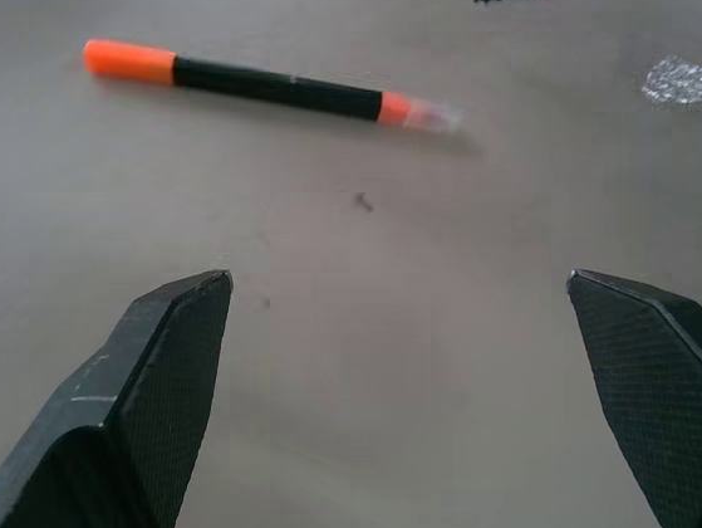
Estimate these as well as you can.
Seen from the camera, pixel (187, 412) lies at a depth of 75 millimeters.
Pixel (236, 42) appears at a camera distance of 191 millimeters.
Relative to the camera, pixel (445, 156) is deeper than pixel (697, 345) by 117 millimeters.
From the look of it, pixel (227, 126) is 174 millimeters from the camera.
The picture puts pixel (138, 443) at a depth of 62 millimeters.
